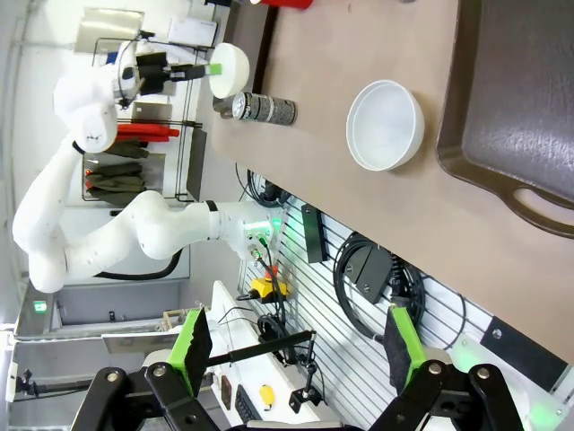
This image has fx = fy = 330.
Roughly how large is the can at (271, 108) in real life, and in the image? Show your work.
Actual span ≈ 12.4 cm
Endpoints: (232, 104), (296, 112)
Span in the image = √((296 - 232)² + (112 - 104)²) = 64 px
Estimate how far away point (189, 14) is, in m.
3.200
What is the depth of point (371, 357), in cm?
65.0
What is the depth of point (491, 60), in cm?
27.8
